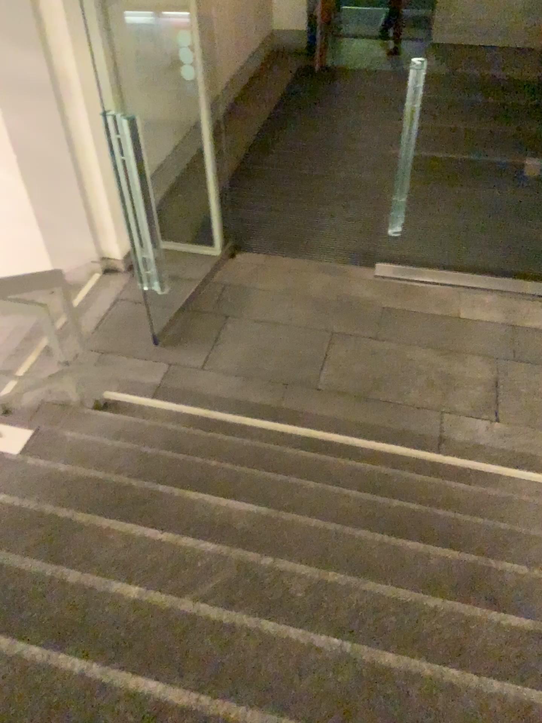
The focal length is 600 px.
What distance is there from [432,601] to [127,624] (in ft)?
3.28

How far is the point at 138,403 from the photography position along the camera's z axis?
3.57 metres

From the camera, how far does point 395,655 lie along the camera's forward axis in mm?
1758

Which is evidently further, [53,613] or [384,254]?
[384,254]

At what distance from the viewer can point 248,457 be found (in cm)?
303

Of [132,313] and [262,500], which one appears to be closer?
[262,500]

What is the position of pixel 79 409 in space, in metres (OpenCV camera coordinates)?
(-1.09, 0.32, 3.44)

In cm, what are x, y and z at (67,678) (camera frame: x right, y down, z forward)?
(-52, 83, 155)

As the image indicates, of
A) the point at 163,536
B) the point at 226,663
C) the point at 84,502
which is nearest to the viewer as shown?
the point at 226,663

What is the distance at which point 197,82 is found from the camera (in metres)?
3.94

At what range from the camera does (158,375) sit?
3908mm

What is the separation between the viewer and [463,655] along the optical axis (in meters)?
1.83

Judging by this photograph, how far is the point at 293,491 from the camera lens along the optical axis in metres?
2.72

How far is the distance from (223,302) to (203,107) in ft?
4.41

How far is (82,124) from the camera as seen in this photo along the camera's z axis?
4012mm

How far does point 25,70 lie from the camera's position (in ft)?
12.4

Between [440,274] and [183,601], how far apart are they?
3471 mm

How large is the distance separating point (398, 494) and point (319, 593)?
0.87 metres

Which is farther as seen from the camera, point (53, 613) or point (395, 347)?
point (395, 347)

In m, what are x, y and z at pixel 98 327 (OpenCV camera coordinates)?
(-1.22, -0.19, 4.30)

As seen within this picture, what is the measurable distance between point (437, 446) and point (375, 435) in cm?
34

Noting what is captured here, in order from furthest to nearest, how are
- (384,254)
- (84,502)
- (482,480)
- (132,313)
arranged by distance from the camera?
(384,254) → (132,313) → (482,480) → (84,502)

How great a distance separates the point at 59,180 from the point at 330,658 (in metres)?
3.70
